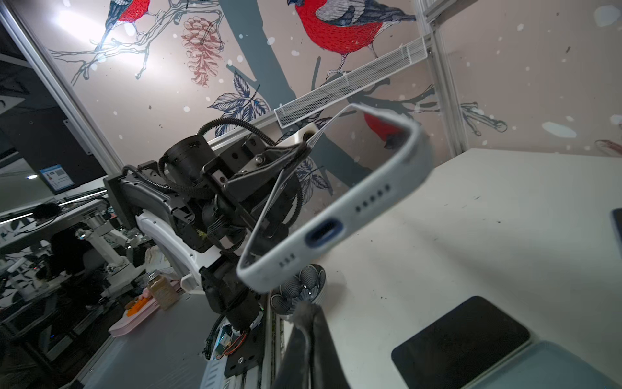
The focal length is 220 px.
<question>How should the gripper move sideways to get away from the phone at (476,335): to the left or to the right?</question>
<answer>left</answer>
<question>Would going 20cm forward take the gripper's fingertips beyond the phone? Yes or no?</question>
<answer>yes</answer>
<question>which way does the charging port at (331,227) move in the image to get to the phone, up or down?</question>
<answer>down</answer>
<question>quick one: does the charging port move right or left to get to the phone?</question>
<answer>right</answer>
